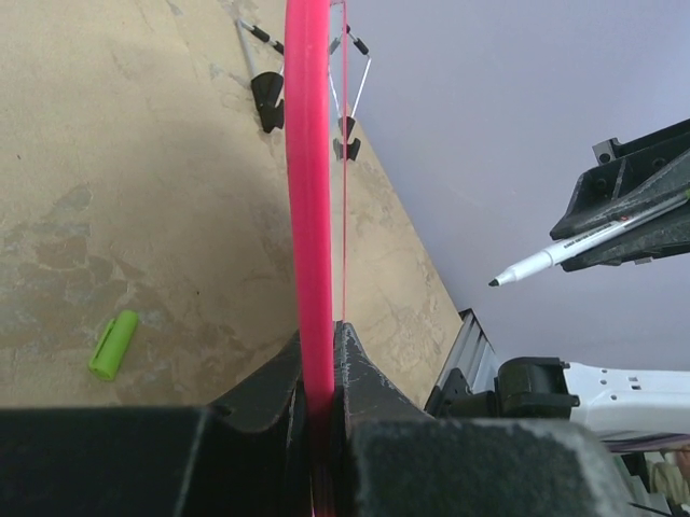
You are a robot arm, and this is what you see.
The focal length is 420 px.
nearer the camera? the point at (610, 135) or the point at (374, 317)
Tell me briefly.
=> Closer: the point at (374, 317)
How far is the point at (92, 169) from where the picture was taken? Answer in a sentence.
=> I'd say 28.1 centimeters.
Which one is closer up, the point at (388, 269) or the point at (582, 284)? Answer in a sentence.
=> It looks like the point at (388, 269) is nearer.
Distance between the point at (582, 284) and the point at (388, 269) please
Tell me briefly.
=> Around 35.3 centimeters, point to point.
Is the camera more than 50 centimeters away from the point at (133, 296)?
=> no
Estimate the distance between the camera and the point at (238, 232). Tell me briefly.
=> Depth: 37.3 centimeters.
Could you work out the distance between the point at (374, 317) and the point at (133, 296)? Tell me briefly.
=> About 29.4 centimeters, straight-line.
